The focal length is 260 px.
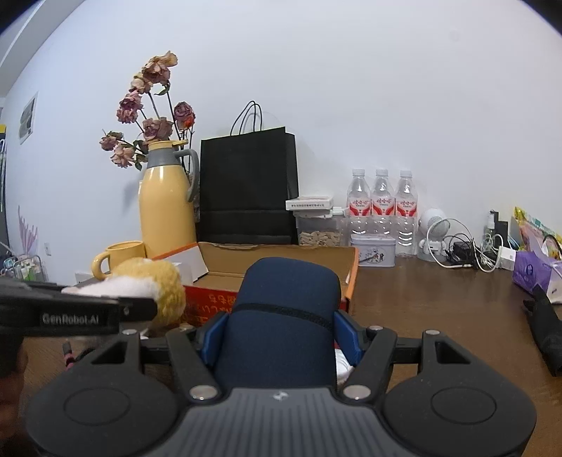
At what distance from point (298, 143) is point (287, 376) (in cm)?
68.2

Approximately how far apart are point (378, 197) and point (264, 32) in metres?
0.64

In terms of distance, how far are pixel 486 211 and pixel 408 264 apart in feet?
1.04

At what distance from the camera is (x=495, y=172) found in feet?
1.75

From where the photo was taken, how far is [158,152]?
1.769ft

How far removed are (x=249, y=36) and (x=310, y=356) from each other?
917 millimetres

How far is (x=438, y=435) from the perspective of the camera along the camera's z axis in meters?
0.04

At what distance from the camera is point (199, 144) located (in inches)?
29.77

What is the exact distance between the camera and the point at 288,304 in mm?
128

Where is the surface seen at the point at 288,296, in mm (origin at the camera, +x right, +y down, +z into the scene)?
(3, 22, 133)

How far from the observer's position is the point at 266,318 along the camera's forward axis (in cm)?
12.2

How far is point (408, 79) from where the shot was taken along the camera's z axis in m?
0.55

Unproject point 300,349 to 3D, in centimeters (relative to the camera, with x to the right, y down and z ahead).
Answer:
(0.8, 4.3, 11.1)

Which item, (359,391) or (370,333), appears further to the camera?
(370,333)

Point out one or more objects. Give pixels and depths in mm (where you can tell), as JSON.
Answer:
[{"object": "dark blue fabric-covered cylinder", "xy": [285, 306], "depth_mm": 127}, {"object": "purple pack", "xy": [534, 274]}]

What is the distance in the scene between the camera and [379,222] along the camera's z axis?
0.62 metres

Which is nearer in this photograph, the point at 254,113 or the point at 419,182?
the point at 419,182
